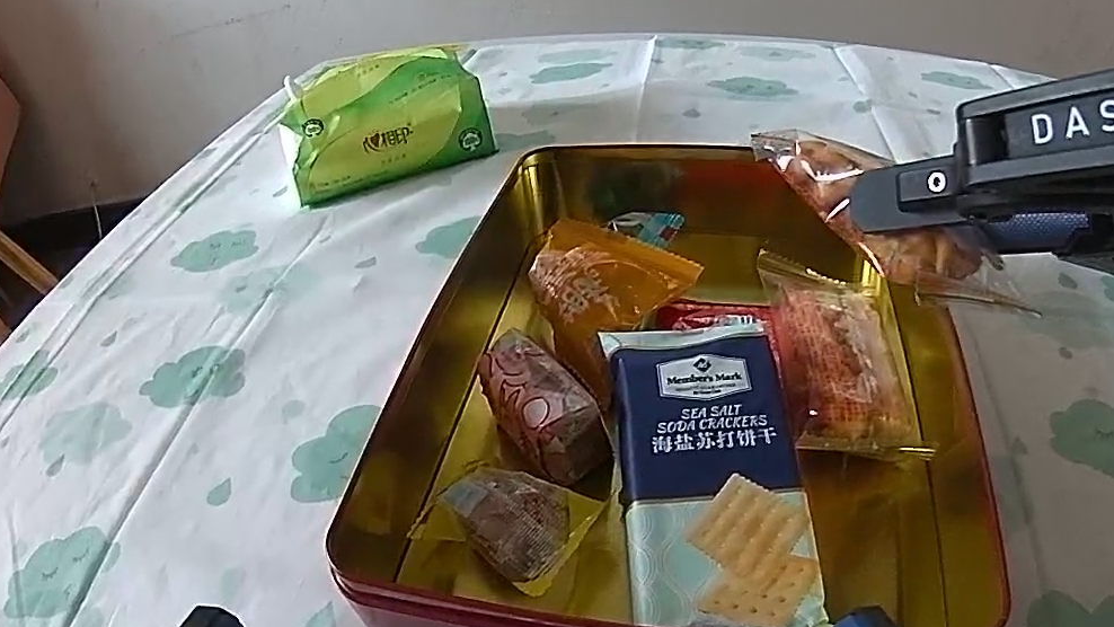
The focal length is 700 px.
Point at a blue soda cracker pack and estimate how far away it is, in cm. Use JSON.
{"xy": [722, 550], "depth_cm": 19.0}
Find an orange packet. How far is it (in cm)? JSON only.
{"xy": [597, 280], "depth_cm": 26.4}
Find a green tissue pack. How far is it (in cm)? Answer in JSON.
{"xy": [403, 113], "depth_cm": 40.5}
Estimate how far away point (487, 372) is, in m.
0.24
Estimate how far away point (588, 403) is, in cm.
22.1
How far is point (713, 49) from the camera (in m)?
0.55
